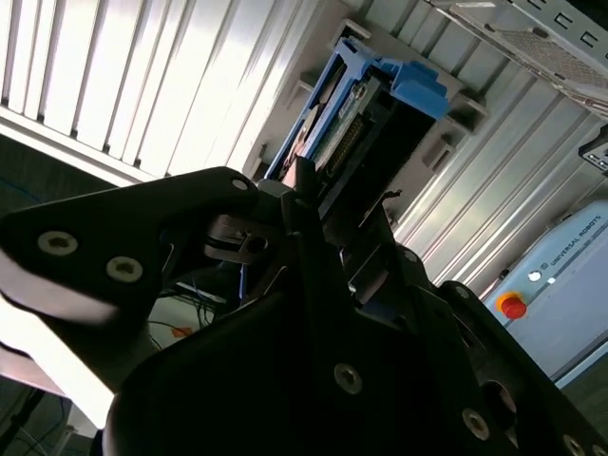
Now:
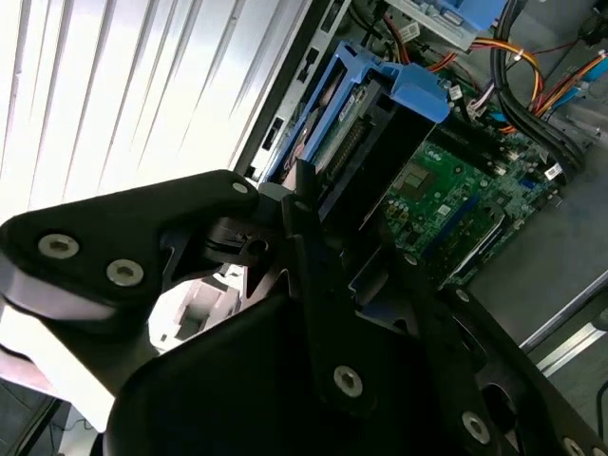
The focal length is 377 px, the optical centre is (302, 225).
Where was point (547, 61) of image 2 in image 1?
out of view
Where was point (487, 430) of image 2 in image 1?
on the gripper
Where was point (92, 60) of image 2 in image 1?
out of view
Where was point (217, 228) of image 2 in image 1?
on the gripper
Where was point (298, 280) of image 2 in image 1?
on the gripper
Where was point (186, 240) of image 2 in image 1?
on the gripper
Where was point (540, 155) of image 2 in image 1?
out of view
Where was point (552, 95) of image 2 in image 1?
out of view
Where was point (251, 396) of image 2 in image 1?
on the gripper
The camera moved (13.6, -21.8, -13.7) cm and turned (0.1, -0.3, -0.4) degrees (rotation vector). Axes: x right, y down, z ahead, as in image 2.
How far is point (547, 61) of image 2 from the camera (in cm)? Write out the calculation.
Same point in image 1: out of view, so can't triangulate
Depth ≈ 40.0 cm
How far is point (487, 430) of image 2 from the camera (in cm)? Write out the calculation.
Same point in image 1: it moves with the camera, so can't triangulate
Depth ≈ 6.8 cm
